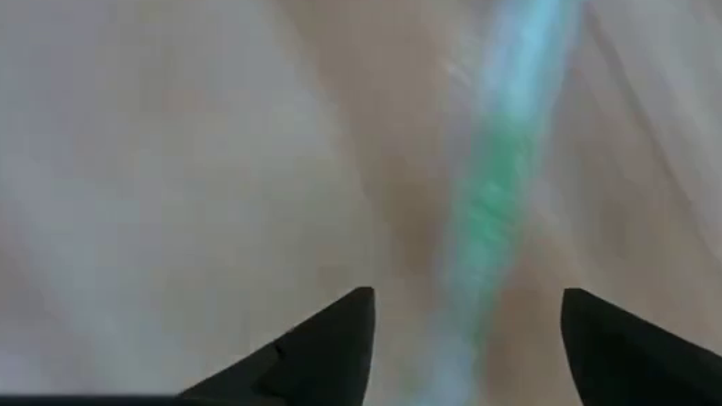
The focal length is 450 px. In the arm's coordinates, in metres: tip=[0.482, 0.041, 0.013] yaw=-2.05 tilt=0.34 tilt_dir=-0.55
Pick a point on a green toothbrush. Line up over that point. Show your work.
Green toothbrush: at (489, 207)
Spot straight below the gripper: (462, 293)
Error right in the image ≈ 0.006 m
Error up in the image ≈ 0.025 m
Image right, in the arm's axes = (cos(yaw), sin(yaw)) = (cos(-2.05), sin(-2.05)) = (-0.461, -0.887)
Image up, in the arm's axes = (-sin(yaw), cos(yaw)) = (0.887, -0.461)
Move = error right × image right + error up × image up = 0.006 × (-0.461, -0.887) + 0.025 × (0.887, -0.461) = (0.019, -0.017) m
Target = tip + move = (0.482, 0.041) + (0.019, -0.017) = (0.501, 0.024) m
Length of the move = √(0.019² + (-0.017)²) = 0.025 m
Lined up before moving (within 0.02 m)? 0.025 ≥ 0.02, so no
